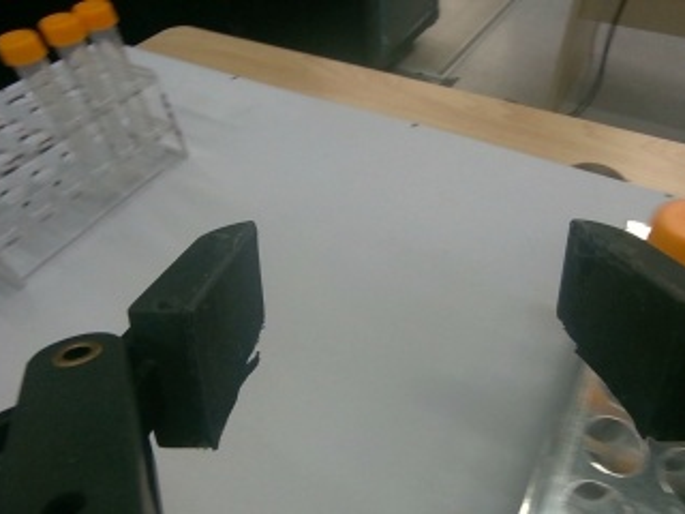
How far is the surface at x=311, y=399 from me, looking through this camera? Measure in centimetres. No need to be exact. 24 cm from the camera.
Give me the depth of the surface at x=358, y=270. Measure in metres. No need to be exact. About 0.30 m from the camera.
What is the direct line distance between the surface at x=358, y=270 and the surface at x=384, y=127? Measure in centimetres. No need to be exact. 16 cm or so.
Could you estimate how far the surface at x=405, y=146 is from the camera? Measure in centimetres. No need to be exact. Estimated at 37 cm.
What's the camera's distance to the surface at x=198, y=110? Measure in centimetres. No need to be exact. Maybe 44 cm.
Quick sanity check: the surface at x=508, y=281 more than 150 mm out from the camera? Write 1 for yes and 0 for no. 1
